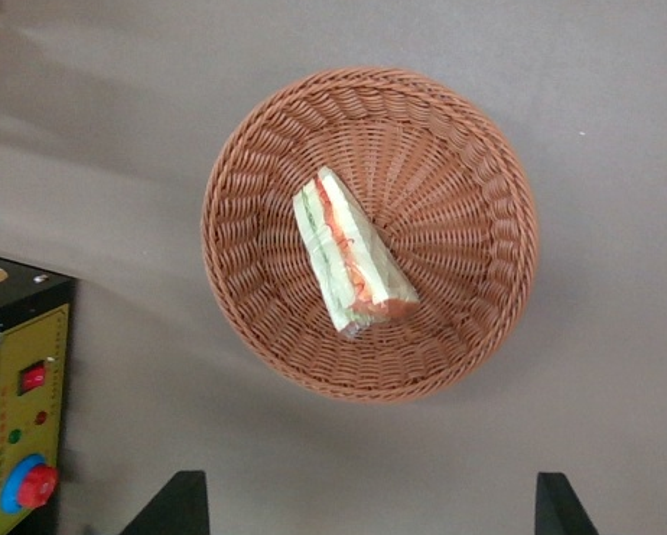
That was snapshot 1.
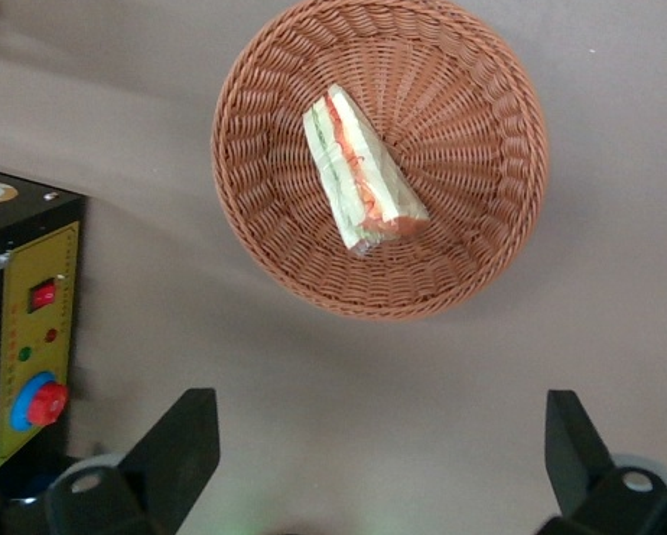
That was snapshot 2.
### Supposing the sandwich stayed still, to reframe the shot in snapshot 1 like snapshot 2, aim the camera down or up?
Down

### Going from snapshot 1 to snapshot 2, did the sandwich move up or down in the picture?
Up

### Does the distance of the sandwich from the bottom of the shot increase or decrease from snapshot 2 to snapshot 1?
Decrease

